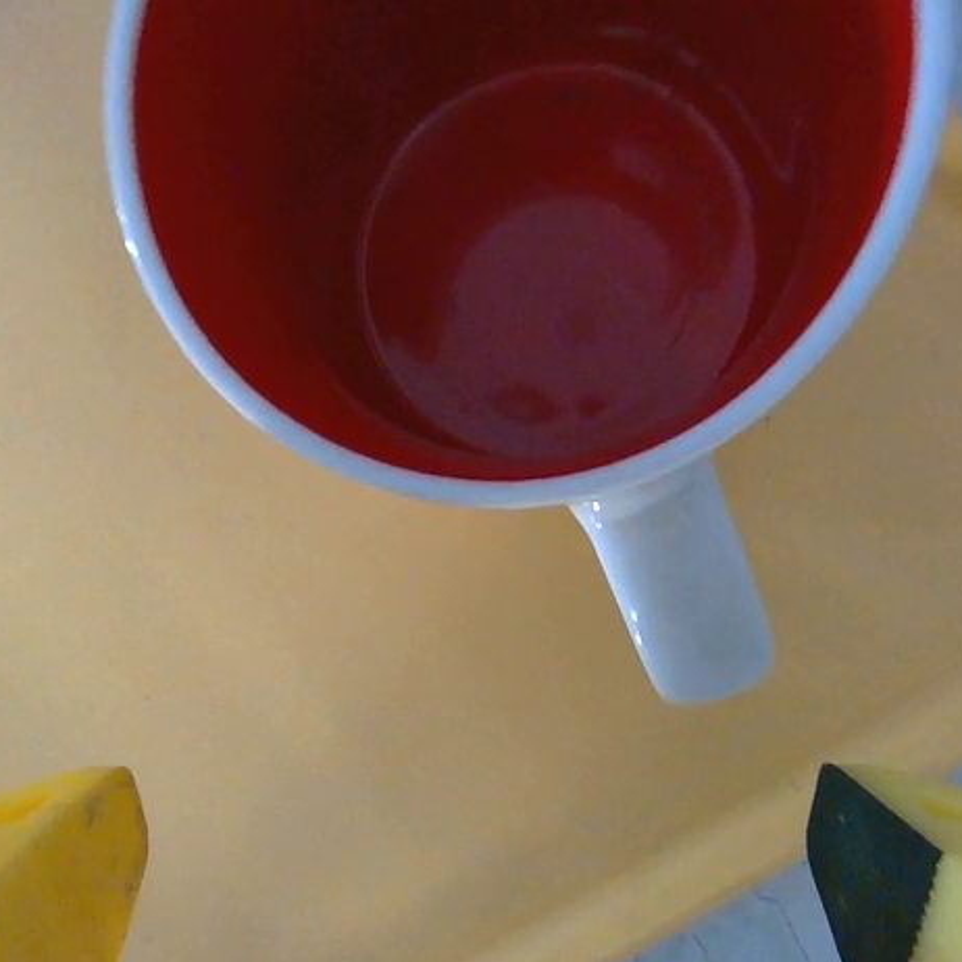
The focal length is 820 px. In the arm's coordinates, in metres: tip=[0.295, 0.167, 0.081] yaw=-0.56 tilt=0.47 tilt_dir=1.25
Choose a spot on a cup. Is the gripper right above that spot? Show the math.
Cup: at (496, 250)
Going straight down, the gripper lands at: (518, 680)
Gap right in the image: about -0.002 m
Gap up in the image: about 0.082 m
Image right, in the arm's axes = (cos(yaw), sin(yaw)) = (cos(-0.56), sin(-0.56)) = (0.847, -0.531)
Image up, in the arm's axes = (-sin(yaw), cos(yaw)) = (0.531, 0.847)
Move = gap right * image right + gap up * image up = -0.002 * (0.847, -0.531) + 0.082 * (0.531, 0.847) = (0.042, 0.071) m
Target = tip + move = (0.295, 0.167) + (0.042, 0.071) = (0.337, 0.238) m
Distance to move = sqrt(0.042^2 + 0.071^2) = 0.082 m
Lined up (within 0.02 m)? 0.082 >= 0.02, so no
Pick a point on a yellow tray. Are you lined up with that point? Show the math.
Yellow tray: at (421, 781)
Going straight down, the gripper lands at: (518, 680)
Gap right in the image: about -0.020 m
Gap up in the image: about -0.021 m
Image right, in the arm's axes = (cos(yaw), sin(yaw)) = (cos(-0.56), sin(-0.56)) = (0.847, -0.531)
Image up, in the arm's axes = (-sin(yaw), cos(yaw)) = (0.531, 0.847)
Move = gap right * image right + gap up * image up = -0.020 * (0.847, -0.531) + (-0.021) * (0.531, 0.847) = (-0.028, -0.007) m
Target = tip + move = (0.295, 0.167) + (-0.028, -0.007) = (0.267, 0.160) m
Distance to move = sqrt((-0.028)^2 + (-0.007)^2) = 0.029 m
Lined up (within 0.02 m)? 0.029 >= 0.02, so no
